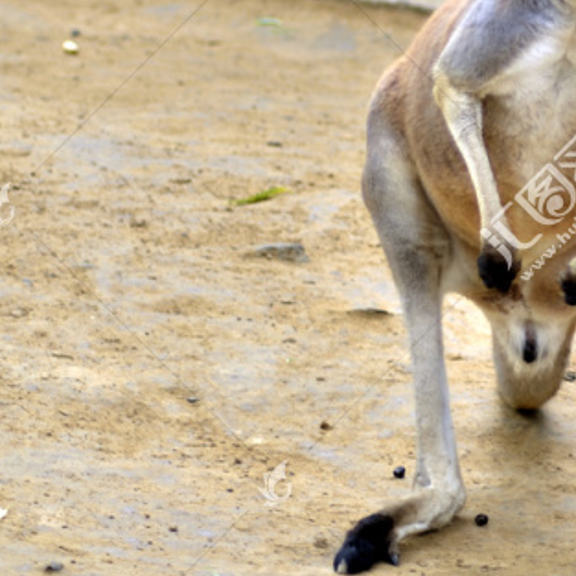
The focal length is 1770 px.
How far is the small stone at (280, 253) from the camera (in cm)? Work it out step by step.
Endpoints: (246, 253), (306, 253)
Physical size ≈ 18.3 cm
Apparent size = 306 - 246 = 60 px
Depth = focal length × physical size / apparent size = 1770 × 18.3 / 60 = 539.9 cm
